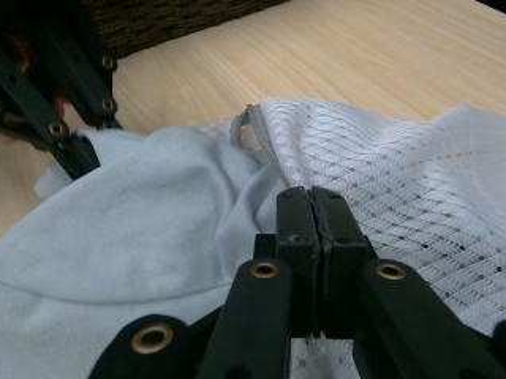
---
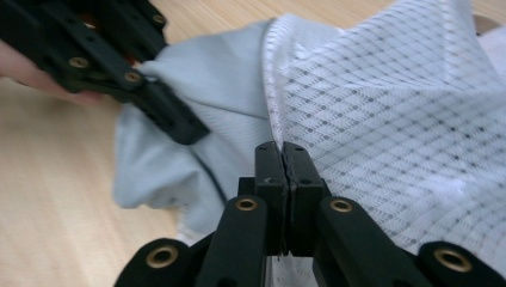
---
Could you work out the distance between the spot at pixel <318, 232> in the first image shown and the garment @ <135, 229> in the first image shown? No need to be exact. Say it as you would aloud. Thirteen centimetres.
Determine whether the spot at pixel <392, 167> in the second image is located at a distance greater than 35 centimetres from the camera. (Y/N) N.
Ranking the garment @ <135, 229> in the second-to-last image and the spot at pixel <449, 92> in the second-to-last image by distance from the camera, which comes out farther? The spot at pixel <449, 92> in the second-to-last image.
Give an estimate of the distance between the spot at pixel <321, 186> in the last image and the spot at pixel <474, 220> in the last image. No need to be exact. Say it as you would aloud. Sixteen centimetres.
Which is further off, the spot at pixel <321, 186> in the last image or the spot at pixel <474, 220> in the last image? The spot at pixel <474, 220> in the last image.
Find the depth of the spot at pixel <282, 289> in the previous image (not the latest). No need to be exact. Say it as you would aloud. Six centimetres.
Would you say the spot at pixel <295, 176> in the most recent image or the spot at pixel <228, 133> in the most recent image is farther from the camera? The spot at pixel <228, 133> in the most recent image.
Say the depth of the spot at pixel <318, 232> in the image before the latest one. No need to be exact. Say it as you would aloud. Eight centimetres.
